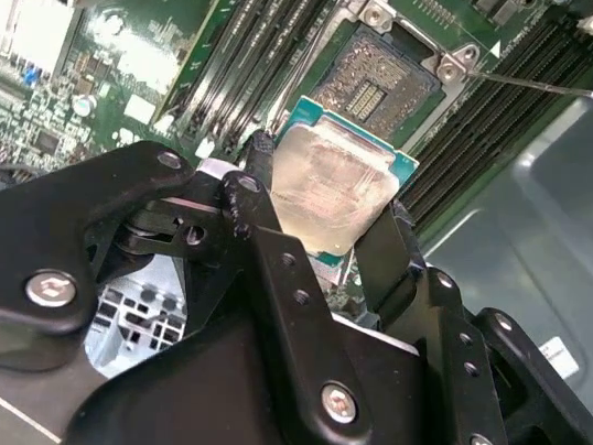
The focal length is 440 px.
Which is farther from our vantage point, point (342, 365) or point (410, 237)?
point (410, 237)

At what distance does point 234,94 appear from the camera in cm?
21.8

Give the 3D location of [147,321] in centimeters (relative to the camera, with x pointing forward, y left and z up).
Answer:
(30.5, 10.4, -6.9)

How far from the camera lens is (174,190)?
0.100 meters

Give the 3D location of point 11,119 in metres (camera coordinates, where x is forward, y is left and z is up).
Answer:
(0.227, 0.151, 0.055)

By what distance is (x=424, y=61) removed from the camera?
210 millimetres

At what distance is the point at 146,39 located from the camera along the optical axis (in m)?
0.205

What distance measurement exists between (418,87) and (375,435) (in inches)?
7.28

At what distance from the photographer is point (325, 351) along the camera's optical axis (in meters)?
0.070

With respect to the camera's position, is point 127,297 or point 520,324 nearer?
point 520,324

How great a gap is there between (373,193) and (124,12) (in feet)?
0.481

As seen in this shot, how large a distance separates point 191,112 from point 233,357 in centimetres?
17.6

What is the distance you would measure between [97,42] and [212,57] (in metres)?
0.056

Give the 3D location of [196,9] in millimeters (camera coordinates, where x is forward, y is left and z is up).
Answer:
(198, 46, 98)

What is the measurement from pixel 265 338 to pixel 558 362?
15.2cm

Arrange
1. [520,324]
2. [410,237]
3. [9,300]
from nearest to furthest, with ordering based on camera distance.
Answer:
[9,300], [410,237], [520,324]

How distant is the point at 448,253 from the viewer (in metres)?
0.259

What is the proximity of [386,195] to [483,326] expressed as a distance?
0.053 meters

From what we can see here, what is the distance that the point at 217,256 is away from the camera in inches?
4.30

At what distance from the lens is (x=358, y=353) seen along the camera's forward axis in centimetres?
8.3

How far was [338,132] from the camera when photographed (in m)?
0.135

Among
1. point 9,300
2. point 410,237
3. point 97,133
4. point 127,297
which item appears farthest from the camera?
point 127,297

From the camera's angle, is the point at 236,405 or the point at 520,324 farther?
the point at 520,324
